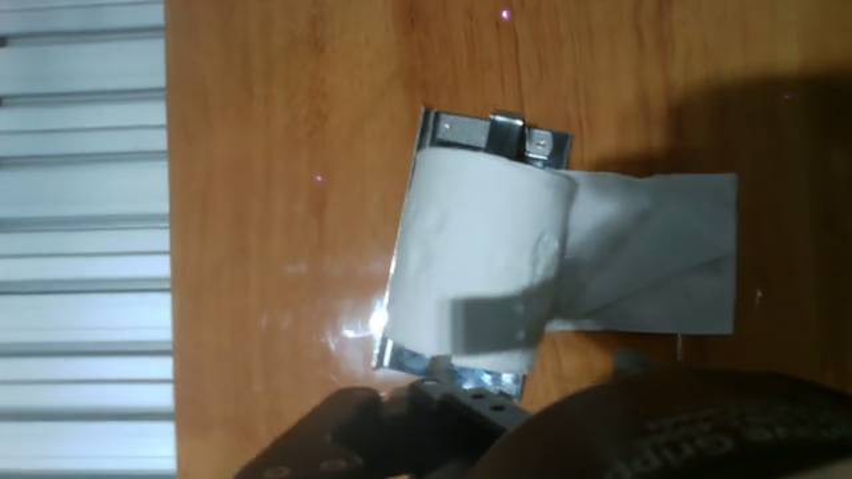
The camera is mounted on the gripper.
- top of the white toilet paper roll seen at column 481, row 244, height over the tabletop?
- 11.2 cm
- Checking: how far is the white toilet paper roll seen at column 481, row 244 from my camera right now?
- 30.1 cm
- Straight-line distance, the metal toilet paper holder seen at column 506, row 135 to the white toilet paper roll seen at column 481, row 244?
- 6.9 cm
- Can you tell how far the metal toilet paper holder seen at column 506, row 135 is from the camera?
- 33.1 cm
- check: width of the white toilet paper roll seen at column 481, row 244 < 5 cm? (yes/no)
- no
